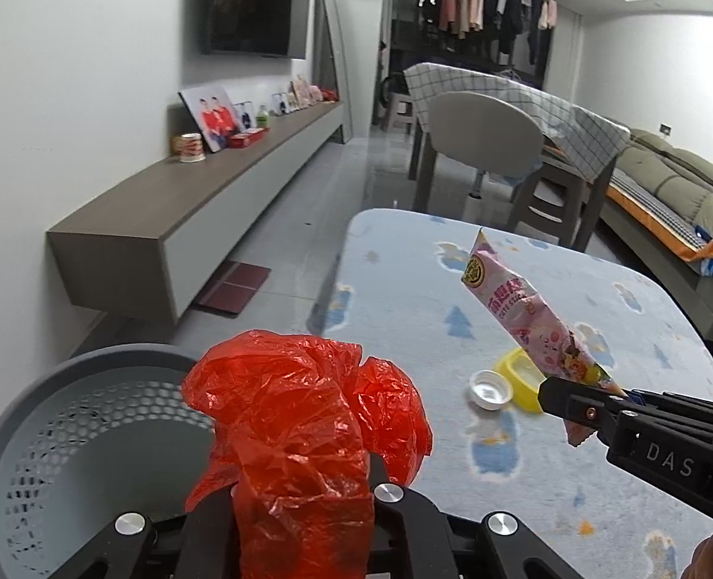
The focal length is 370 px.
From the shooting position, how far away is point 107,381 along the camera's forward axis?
0.888ft

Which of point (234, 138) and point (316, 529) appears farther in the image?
point (234, 138)

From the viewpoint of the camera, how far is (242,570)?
5.9 cm

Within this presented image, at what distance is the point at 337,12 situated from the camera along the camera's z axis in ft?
8.45

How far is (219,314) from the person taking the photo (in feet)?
3.32

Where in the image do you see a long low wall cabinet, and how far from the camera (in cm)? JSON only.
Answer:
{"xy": [194, 189], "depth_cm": 78.7}

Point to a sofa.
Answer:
[678, 189]

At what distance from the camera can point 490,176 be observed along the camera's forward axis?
2868 millimetres

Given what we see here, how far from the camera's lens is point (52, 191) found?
58.1 cm

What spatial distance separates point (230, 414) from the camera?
8.5 centimetres

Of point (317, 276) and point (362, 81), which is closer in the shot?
point (317, 276)

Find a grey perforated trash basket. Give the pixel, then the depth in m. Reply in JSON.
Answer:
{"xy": [73, 441], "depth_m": 0.255}

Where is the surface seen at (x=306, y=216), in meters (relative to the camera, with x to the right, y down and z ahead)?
(-0.222, -0.332, 1.645)

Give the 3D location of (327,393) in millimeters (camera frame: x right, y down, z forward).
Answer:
(-7, 25, 87)

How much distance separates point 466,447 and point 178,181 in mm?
879

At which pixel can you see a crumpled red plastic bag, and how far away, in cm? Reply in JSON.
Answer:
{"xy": [304, 455], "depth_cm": 7.3}

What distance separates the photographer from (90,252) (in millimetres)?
606

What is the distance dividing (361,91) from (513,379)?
3461mm

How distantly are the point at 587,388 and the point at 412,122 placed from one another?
13.831 feet

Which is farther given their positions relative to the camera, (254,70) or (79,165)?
(254,70)
